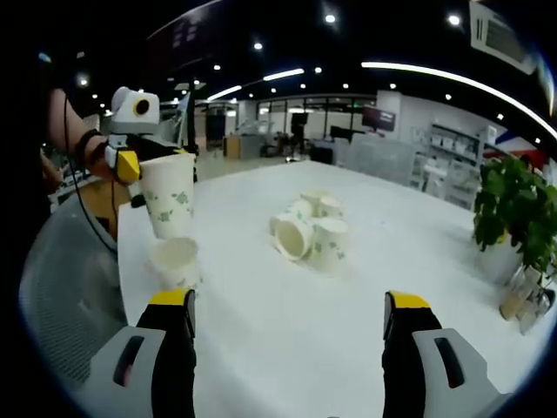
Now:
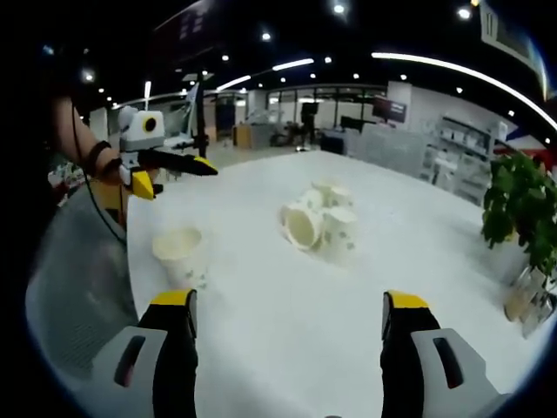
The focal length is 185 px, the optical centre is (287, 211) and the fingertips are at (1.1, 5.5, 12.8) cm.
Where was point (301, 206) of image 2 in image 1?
[291, 217]
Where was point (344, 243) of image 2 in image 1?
[334, 253]
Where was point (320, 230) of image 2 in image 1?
[310, 241]
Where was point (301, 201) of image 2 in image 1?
[290, 212]
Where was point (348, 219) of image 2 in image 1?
[338, 230]
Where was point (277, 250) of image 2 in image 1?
[267, 261]
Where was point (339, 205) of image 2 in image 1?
[329, 215]
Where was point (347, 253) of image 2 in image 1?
[338, 263]
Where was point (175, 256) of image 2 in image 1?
[167, 264]
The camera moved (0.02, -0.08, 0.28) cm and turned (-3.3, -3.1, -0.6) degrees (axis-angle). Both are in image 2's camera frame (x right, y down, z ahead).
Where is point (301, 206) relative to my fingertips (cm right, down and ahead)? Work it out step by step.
Same point in image 1: (291, 217)
Lens distortion: small
With the camera's turn undone = (291, 217) rotated by (3.3, 3.1, 0.6) degrees = (301, 206)
Parallax in x = 301 − 301 = 0 px, too small to triangulate
Depth ≈ 33.2 cm
Right of the camera = (x − centre x) × depth ÷ focal length = (301 − 287) × 33.2 ÷ 185 = 2.5 cm
Down from the camera = (y − centre y) × depth ÷ focal length = (206 − 211) × 33.2 ÷ 185 = -0.9 cm
From the fingertips = (right, down, depth) − fingertips = (2.5, -0.9, 33.2) − (1.1, 5.5, 12.8) = (1.4, -6.4, 20.4) cm
Would closing now pinch that exact spot? no
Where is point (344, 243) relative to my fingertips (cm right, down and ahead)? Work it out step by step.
Same point in image 1: (334, 253)
Lens distortion: small
With the camera's turn undone = (334, 253) rotated by (3.3, 3.1, 0.6) degrees = (344, 243)
Parallax in x = 344 − 344 = 0 px, too small to triangulate
Depth ≈ 28.0 cm
Right of the camera ≈ 9.0 cm
Down from the camera ≈ 5.0 cm
From the fingertips = (right, down, depth) − fingertips = (9.0, 5.0, 28.0) − (1.1, 5.5, 12.8) = (7.9, -0.5, 15.2) cm
Would closing now pinch that exact spot? no
